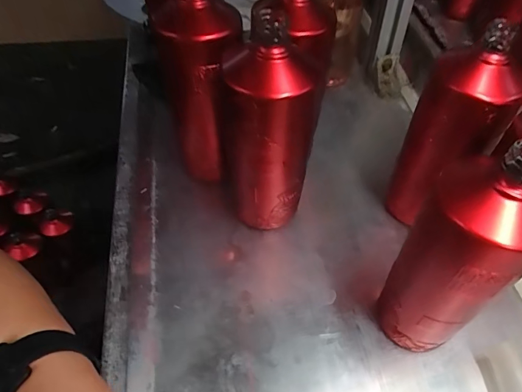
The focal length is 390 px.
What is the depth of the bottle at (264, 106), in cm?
38.2
